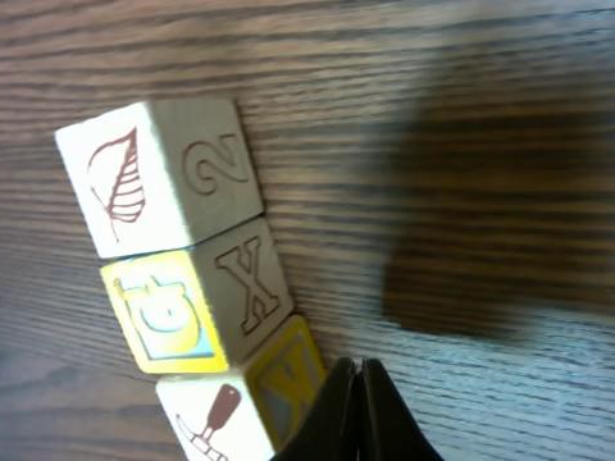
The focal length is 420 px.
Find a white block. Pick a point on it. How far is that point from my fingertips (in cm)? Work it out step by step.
Where the fingertips would meet: pixel (355, 381), depth ≈ 9.5 cm
White block: pixel (156, 155), depth ≈ 8.2 cm
Ahead = object depth - fingertip depth = 8.2 - 9.5 = -1.3 cm
Right of the fingertips ≈ -4.0 cm
Down from the fingertips ≈ -4.9 cm
Distance = sqrt(ahead^2 + right^2 + down^2) = sqrt((-1.3)^2 + (-4.0)^2 + (-4.9)^2) = 6.5 cm
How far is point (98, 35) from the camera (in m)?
0.116
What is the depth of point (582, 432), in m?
0.099
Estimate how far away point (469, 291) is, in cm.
9.9
